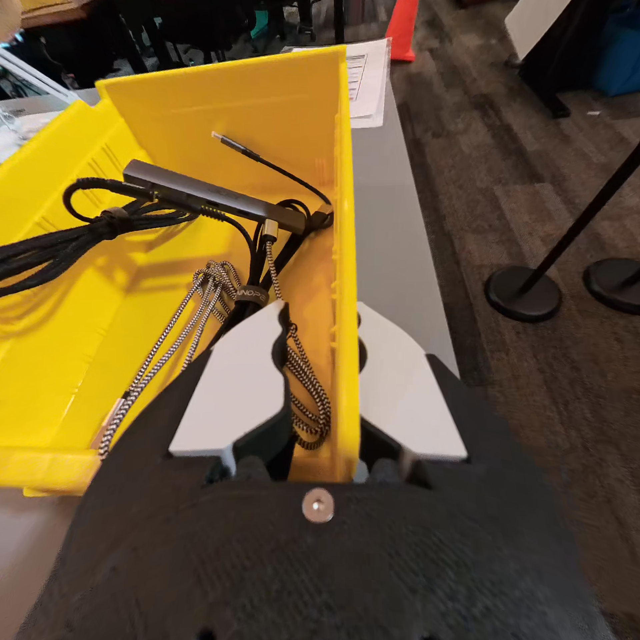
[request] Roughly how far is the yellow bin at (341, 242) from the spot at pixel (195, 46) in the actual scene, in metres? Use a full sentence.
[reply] The vector from the yellow bin at (341, 242) to the spot at pixel (195, 46) has a length of 2.532 metres.
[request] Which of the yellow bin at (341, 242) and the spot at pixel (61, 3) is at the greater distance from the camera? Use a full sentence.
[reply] Of the yellow bin at (341, 242) and the spot at pixel (61, 3), the one with the larger depth is the spot at pixel (61, 3).
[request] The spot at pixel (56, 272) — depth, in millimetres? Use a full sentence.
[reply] Looking through the camera, the spot at pixel (56, 272) is about 149 millimetres away.
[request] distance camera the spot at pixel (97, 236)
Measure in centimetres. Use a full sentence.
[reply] The camera sees the spot at pixel (97, 236) at a depth of 16.7 centimetres.
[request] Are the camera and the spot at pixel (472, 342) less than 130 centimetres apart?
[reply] yes
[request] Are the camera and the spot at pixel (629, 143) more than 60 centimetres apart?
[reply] yes
